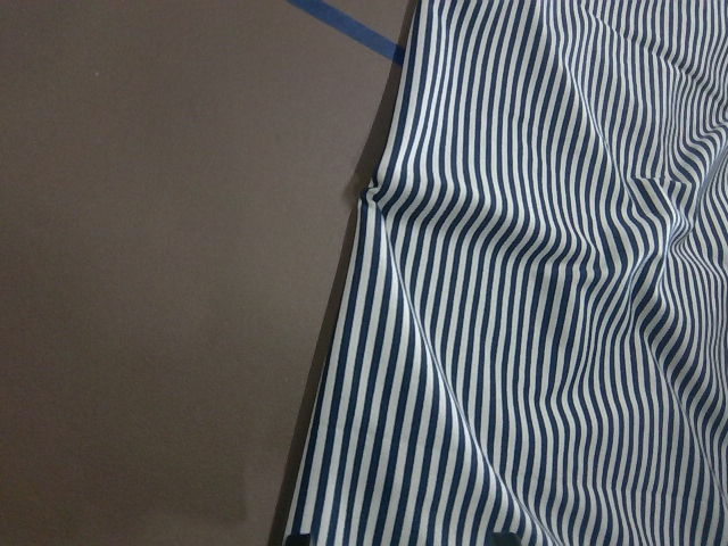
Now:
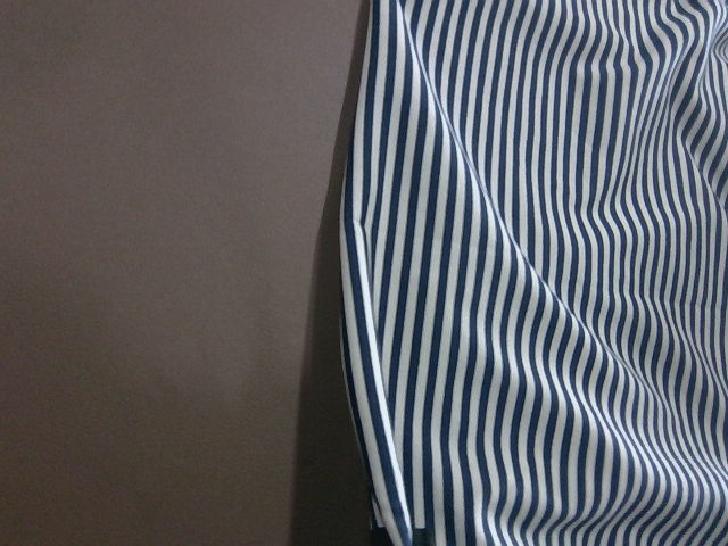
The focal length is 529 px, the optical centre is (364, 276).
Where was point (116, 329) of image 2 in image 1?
out of view
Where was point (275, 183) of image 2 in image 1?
[255, 402]
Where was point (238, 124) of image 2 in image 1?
[224, 346]
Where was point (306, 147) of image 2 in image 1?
[286, 363]
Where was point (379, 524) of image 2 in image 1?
out of view
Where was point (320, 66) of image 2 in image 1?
[304, 283]
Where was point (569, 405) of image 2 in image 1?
out of view
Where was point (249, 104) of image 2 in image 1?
[236, 325]
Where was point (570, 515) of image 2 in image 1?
out of view
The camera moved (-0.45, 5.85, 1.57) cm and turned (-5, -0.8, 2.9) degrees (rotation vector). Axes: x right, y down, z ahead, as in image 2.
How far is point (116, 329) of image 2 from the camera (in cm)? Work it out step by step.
In image 1: out of view, so can't triangulate
Depth ≈ 14.6 cm
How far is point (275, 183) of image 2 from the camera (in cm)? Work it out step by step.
In image 1: (255, 402)
Lens distortion: small
Corrected for the turn = (255, 402) rotated by (5, 0.8, -2.9) degrees = (270, 359)
Disparity in y = 359 − 183 = 176 px
Pixels from centre = 359 − 276 = 83 px
Depth = (focal length × move down − pixels from centre × move ahead) ÷ disparity = (529 × 5.85 − 83 × 1.57) ÷ 176 = (3094.65 − 130.31) ÷ 176 = 2964.34 ÷ 176 = 16.8 cm
